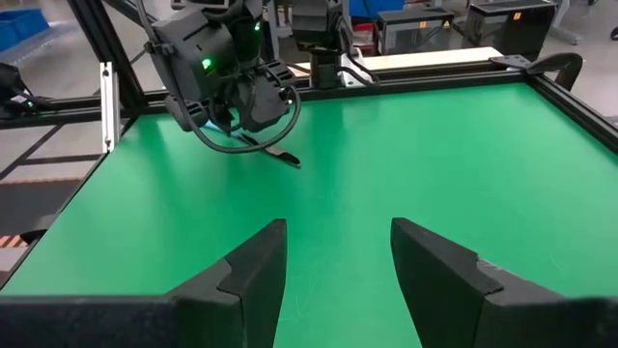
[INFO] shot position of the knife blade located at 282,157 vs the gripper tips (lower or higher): higher
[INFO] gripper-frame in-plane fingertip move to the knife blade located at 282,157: left: 5.1 cm / down: 7.8 cm
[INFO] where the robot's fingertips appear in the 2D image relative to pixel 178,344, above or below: above
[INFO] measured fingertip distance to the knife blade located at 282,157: 34.7 cm
